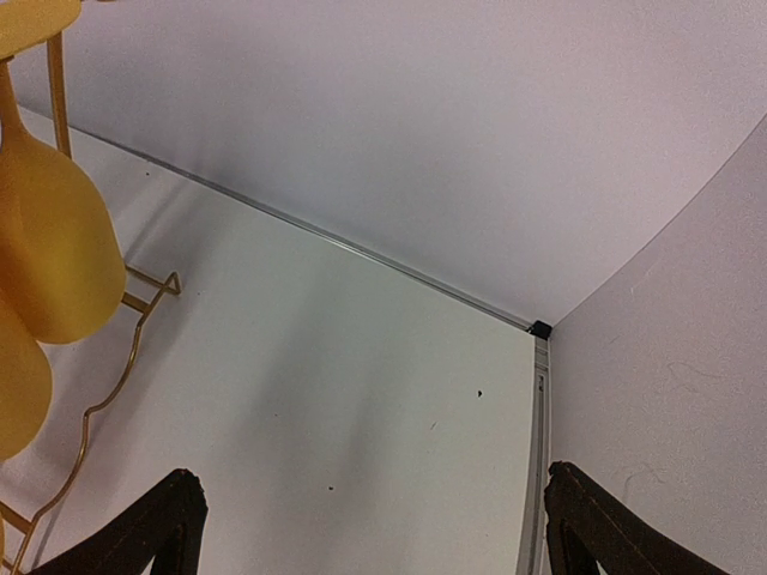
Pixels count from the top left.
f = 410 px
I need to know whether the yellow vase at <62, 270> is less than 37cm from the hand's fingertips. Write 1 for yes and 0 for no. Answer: 1
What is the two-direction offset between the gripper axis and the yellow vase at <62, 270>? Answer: left by 14.8cm; up by 2.6cm
